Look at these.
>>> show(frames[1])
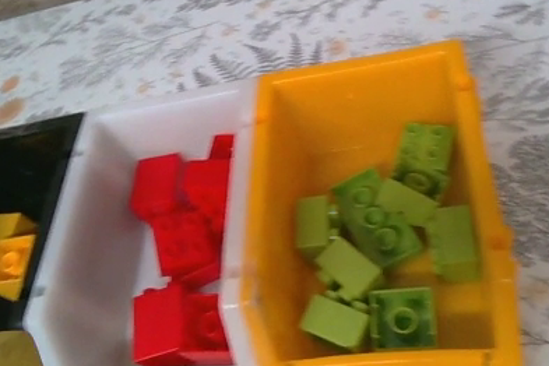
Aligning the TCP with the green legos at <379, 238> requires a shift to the right.
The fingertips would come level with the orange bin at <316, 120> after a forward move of 24.9 centimeters.
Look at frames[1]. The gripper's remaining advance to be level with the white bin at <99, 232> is 21.5 centimeters.
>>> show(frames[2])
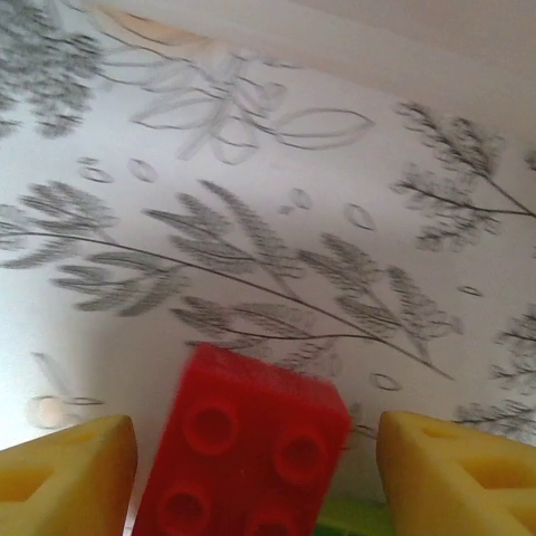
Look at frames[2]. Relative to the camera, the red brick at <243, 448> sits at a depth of 7.5 centimeters.
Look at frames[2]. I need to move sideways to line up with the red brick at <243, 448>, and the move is 0.3 centimeters to the left.
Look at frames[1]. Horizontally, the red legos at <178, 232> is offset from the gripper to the left.
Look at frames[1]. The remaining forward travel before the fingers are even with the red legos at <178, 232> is 20.7 centimeters.
